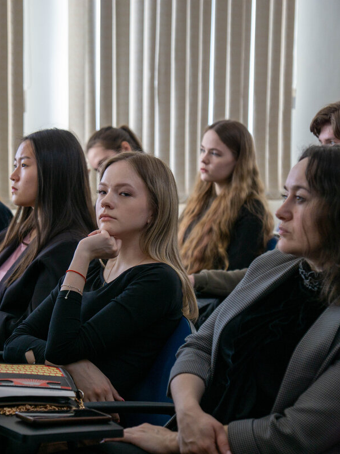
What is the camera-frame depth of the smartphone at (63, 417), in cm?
268.3
